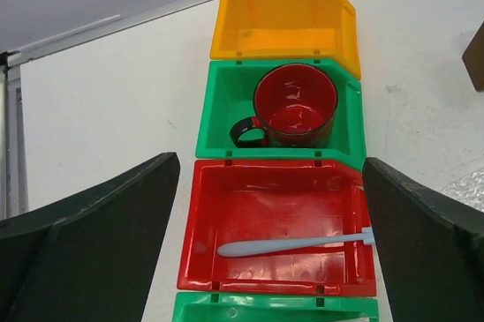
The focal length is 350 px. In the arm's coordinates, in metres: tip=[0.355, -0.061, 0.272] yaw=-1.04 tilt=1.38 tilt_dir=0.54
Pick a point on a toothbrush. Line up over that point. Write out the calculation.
Toothbrush: at (244, 248)
Going straight down, the gripper lands at: (291, 248)
Error right in the image ≈ -0.051 m
Error up in the image ≈ 0.002 m
Image right, in the arm's axes = (cos(yaw), sin(yaw)) = (cos(-1.04), sin(-1.04)) = (0.506, -0.862)
Image up, in the arm's axes = (-sin(yaw), cos(yaw)) = (0.862, 0.506)
Move = error right × image right + error up × image up = -0.051 × (0.506, -0.862) + 0.002 × (0.862, 0.506) = (-0.024, 0.045) m
Target = tip + move = (0.355, -0.061) + (-0.024, 0.045) = (0.331, -0.016) m
Length of the move = √((-0.024)² + 0.045²) = 0.051 m
Lined up before the move (within 0.02 m)? 0.051 ≥ 0.02, so no
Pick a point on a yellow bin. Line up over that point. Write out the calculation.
Yellow bin: at (293, 20)
Going straight down, the gripper lands at: (291, 248)
Error right in the image ≈ 0.003 m
Error up in the image ≈ 0.308 m
Image right, in the arm's axes = (cos(yaw), sin(yaw)) = (cos(-1.04), sin(-1.04)) = (0.506, -0.862)
Image up, in the arm's axes = (-sin(yaw), cos(yaw)) = (0.862, 0.506)
Move = error right × image right + error up × image up = 0.003 × (0.506, -0.862) + 0.308 × (0.862, 0.506) = (0.267, 0.153) m
Target = tip + move = (0.355, -0.061) + (0.267, 0.153) = (0.622, 0.092) m
Length of the move = √(0.267² + 0.153²) = 0.308 m
Lined up before the move (within 0.02 m)? 0.308 ≥ 0.02, so no
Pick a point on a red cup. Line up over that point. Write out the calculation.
Red cup: at (295, 97)
Going straight down, the gripper lands at: (291, 248)
Error right in the image ≈ 0.005 m
Error up in the image ≈ 0.176 m
Image right, in the arm's axes = (cos(yaw), sin(yaw)) = (cos(-1.04), sin(-1.04)) = (0.506, -0.862)
Image up, in the arm's axes = (-sin(yaw), cos(yaw)) = (0.862, 0.506)
Move = error right × image right + error up × image up = 0.005 × (0.506, -0.862) + 0.176 × (0.862, 0.506) = (0.154, 0.085) m
Target = tip + move = (0.355, -0.061) + (0.154, 0.085) = (0.509, 0.024) m
Length of the move = √(0.154² + 0.085²) = 0.176 m
Lined up before the move (within 0.02 m)? 0.176 ≥ 0.02, so no
